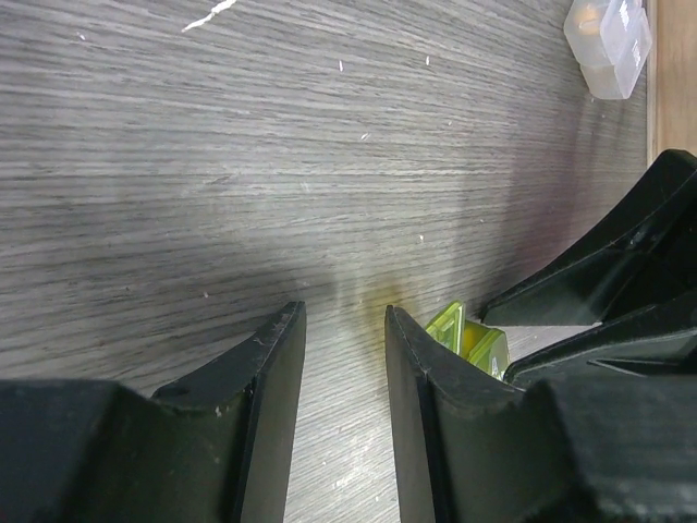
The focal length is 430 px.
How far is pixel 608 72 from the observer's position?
0.22 metres

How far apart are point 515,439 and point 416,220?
0.466 feet

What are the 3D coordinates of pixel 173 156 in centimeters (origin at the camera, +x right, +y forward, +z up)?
(-4.7, 11.4, 2.9)

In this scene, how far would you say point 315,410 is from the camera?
169 millimetres

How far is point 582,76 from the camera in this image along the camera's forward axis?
0.24 metres

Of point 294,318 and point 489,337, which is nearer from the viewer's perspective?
point 294,318

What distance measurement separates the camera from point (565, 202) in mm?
265

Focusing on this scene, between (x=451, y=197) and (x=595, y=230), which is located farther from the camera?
(x=595, y=230)

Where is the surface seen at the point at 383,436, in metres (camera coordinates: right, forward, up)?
(0.017, 0.201, -0.082)

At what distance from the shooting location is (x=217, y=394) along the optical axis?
0.07 m

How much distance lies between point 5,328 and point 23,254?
0.71 inches

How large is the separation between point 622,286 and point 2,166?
0.840 ft

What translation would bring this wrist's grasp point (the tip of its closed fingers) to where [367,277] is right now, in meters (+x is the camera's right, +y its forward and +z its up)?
(0.010, 0.021, 0.011)

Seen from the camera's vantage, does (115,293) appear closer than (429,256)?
Yes

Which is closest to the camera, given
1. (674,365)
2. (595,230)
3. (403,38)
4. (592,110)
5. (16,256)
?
(16,256)

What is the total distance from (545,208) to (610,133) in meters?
0.09

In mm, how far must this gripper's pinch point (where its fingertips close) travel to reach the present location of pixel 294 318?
27

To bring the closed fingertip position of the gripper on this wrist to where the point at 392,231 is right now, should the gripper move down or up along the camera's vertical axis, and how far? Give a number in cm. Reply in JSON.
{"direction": "up", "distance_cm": 3.0}

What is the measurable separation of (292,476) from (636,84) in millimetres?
330

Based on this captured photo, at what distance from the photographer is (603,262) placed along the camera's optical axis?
0.682 ft

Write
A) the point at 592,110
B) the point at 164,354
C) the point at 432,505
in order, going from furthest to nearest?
the point at 592,110 > the point at 164,354 > the point at 432,505

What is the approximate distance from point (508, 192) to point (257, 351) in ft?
0.56

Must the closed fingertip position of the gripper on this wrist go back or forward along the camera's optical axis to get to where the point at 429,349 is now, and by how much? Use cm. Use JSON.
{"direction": "back", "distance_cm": 4.9}

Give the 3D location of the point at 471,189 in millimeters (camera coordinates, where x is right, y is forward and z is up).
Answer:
(58, 201, 35)

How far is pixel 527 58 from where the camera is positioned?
0.674 ft

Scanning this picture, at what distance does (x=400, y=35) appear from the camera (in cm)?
15.3

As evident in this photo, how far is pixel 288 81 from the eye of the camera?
130 millimetres
